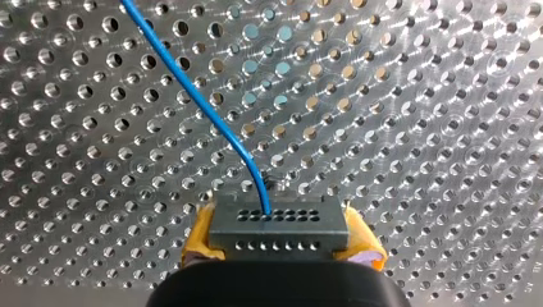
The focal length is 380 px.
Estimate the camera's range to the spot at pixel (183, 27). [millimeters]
approx. 226 millimeters

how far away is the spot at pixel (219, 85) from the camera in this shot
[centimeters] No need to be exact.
approx. 24 centimeters

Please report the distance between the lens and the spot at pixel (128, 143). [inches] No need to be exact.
approx. 10 inches

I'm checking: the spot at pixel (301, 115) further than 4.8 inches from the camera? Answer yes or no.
yes

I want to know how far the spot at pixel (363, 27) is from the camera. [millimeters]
approx. 225 millimeters

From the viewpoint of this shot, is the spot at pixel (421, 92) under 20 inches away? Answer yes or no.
yes

